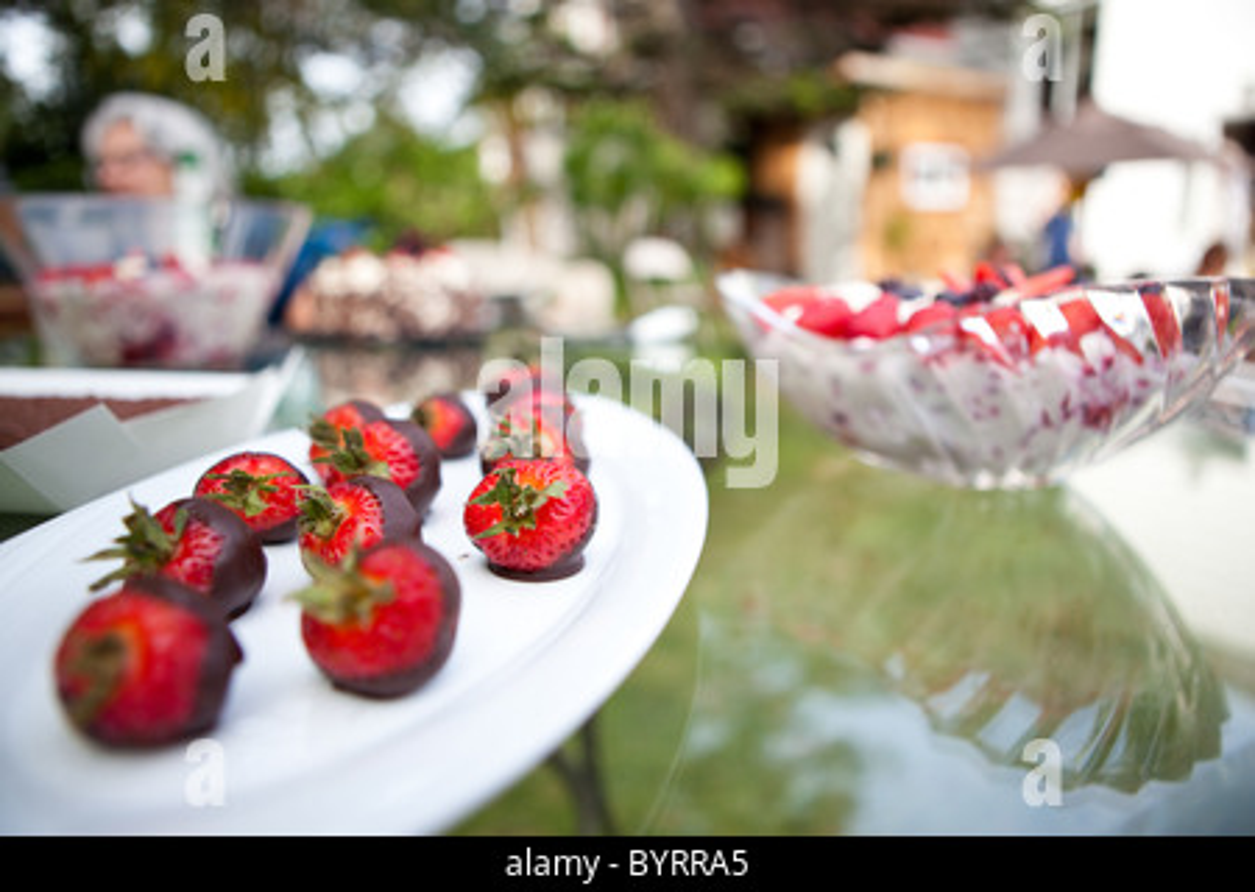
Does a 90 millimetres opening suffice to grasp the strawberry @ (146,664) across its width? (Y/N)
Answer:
Y.
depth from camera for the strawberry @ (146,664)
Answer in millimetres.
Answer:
190 millimetres.
